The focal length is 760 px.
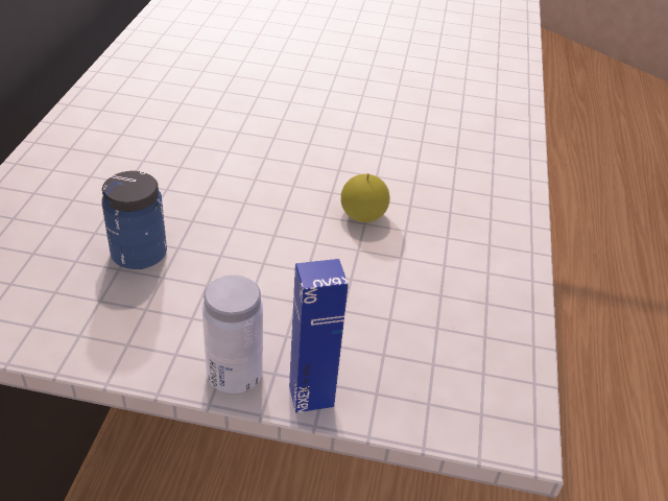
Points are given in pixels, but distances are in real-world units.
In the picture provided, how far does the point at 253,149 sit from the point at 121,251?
0.323 meters

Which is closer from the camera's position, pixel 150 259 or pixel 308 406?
pixel 308 406

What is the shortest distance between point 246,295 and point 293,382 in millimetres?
113

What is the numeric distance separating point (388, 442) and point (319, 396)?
8.7 centimetres

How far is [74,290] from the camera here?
0.928 metres

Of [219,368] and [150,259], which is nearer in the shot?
[219,368]

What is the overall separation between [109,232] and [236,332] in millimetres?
271

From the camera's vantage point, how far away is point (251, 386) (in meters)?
0.826

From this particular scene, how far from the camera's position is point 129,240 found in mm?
924

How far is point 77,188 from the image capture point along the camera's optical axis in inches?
42.53

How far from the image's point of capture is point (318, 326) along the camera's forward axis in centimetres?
73.0

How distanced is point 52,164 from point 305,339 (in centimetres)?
58.6

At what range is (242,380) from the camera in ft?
2.659

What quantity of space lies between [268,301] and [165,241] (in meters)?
0.159

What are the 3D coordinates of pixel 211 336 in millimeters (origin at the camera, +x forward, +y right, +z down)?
(771, -126, 88)

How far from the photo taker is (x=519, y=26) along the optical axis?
159.0 cm

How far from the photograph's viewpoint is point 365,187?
1.027 metres

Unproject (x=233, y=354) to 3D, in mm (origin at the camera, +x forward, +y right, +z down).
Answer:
(779, -104, 107)

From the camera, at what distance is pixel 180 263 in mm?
978

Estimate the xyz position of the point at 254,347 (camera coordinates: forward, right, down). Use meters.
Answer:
(0.787, -0.083, 0.101)
